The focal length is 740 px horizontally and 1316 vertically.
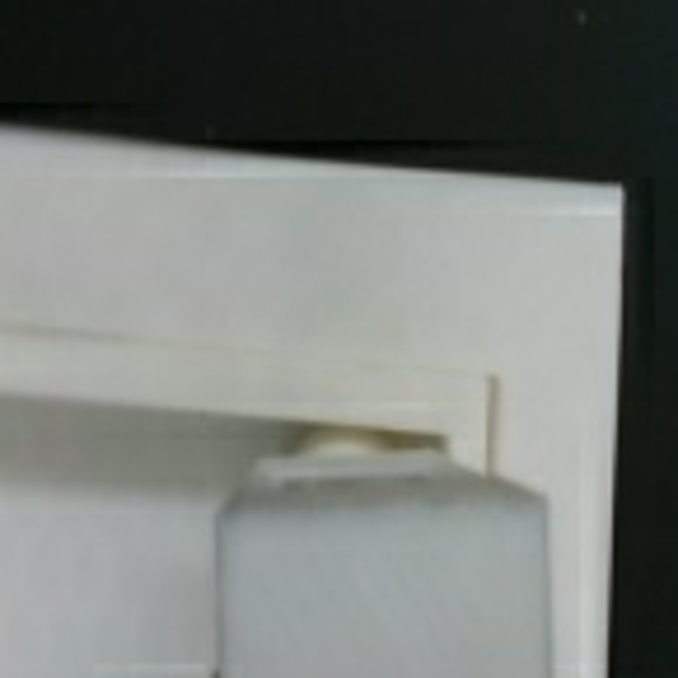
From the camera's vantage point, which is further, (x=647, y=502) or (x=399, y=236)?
(x=647, y=502)

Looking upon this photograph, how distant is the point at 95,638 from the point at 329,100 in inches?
3.37

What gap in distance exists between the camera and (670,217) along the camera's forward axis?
0.515ft

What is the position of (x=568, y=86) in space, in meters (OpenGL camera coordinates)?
(0.048, 0.030, -0.157)

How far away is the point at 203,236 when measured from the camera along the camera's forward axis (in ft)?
0.44

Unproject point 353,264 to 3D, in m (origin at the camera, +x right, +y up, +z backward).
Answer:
(0.003, 0.008, -0.133)

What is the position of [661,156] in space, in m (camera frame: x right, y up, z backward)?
(0.067, 0.021, -0.157)

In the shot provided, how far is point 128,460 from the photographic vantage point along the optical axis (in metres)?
0.16

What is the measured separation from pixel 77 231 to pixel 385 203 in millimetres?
57

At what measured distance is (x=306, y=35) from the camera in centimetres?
16.0

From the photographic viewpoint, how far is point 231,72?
16.1cm

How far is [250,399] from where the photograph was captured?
0.442 ft

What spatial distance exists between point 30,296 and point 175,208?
2.9 centimetres

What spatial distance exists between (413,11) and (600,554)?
0.07m

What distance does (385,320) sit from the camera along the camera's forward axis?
0.13m

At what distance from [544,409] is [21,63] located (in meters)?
0.12

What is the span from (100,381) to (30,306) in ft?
0.05

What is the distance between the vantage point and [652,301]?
0.16 metres

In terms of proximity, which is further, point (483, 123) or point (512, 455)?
point (483, 123)

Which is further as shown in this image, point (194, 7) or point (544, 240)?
point (194, 7)

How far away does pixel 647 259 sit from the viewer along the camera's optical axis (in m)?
0.16
